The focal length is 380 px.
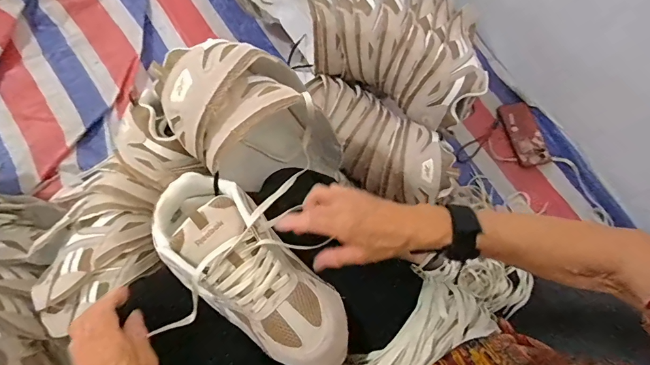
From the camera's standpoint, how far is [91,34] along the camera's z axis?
0.93m

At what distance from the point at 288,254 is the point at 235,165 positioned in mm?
153

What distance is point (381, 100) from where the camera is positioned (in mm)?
720

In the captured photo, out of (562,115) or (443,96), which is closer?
(443,96)

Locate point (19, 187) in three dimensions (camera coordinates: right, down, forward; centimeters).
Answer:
(-63.4, 1.1, 79.0)

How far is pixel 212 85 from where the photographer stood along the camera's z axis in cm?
41.7

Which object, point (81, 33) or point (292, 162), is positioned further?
point (81, 33)

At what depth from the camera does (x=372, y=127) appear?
67.9cm

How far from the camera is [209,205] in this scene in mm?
405

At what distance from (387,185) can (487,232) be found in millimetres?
312

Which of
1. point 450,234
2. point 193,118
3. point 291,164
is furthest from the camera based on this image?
point 291,164

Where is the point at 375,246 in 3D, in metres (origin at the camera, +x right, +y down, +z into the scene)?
(0.051, 0.064, 0.381)

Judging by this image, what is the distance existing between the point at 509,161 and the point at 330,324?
64.9cm

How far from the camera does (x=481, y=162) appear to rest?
0.88 meters

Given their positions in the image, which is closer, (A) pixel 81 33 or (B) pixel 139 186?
(B) pixel 139 186

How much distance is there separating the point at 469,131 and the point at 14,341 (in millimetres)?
955

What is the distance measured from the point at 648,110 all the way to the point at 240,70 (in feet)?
2.53

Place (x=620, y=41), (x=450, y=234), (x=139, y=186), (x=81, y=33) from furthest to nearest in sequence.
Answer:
1. (x=81, y=33)
2. (x=620, y=41)
3. (x=139, y=186)
4. (x=450, y=234)

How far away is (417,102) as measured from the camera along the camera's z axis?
0.63 m

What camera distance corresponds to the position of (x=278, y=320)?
15.60 inches

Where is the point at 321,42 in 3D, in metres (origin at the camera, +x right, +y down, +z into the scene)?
(-0.007, -0.255, 0.685)

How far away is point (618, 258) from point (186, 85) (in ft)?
1.47

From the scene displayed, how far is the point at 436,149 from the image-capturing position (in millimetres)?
629
